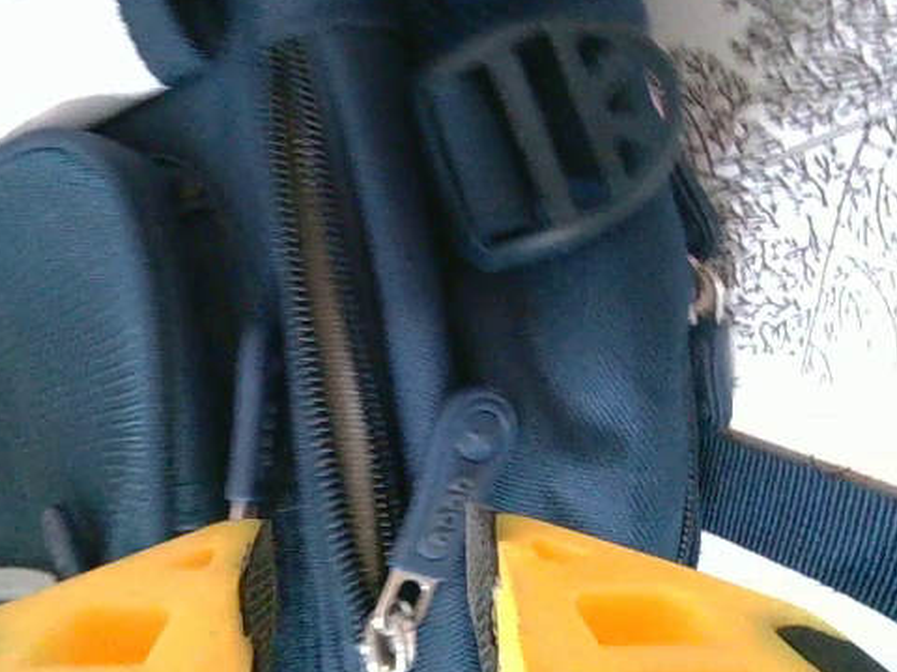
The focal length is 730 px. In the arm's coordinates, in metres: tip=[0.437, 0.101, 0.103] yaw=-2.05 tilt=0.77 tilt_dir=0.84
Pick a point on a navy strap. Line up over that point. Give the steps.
Navy strap: at (875, 542)
Spot straight below the gripper: (451, 495)
Error right in the image ~ 0.045 m
Error up in the image ~ -0.026 m
Image right, in the arm's axes = (cos(yaw), sin(yaw)) = (cos(-2.05), sin(-2.05)) = (-0.461, -0.887)
Image up, in the arm's axes = (-sin(yaw), cos(yaw)) = (0.887, -0.461)
Move = error right * image right + error up * image up = 0.045 * (-0.461, -0.887) + (-0.026) * (0.887, -0.461) = (-0.044, -0.028) m
Goal = tip + move = (0.437, 0.101) + (-0.044, -0.028) = (0.393, 0.073) m
Distance to move = sqrt((-0.044)**2 + (-0.028)**2) = 0.052 m
Lined up before the move (within 0.02 m)? 0.052 >= 0.02, so no
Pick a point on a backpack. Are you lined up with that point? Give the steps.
Backpack: at (273, 196)
Spot straight below the gripper: (451, 495)
Error right in the image ~ -0.029 m
Error up in the image ~ 0.041 m
Image right, in the arm's axes = (cos(yaw), sin(yaw)) = (cos(-2.05), sin(-2.05)) = (-0.461, -0.887)
Image up, in the arm's axes = (-sin(yaw), cos(yaw)) = (0.887, -0.461)
Move = error right * image right + error up * image up = -0.029 * (-0.461, -0.887) + 0.041 * (0.887, -0.461) = (0.050, 0.007) m
Goal = tip + move = (0.437, 0.101) + (0.050, 0.007) = (0.487, 0.108) m
Distance to move = sqrt(0.050**2 + 0.007**2) = 0.050 m
Lined up (within 0.02 m)? 0.050 >= 0.02, so no
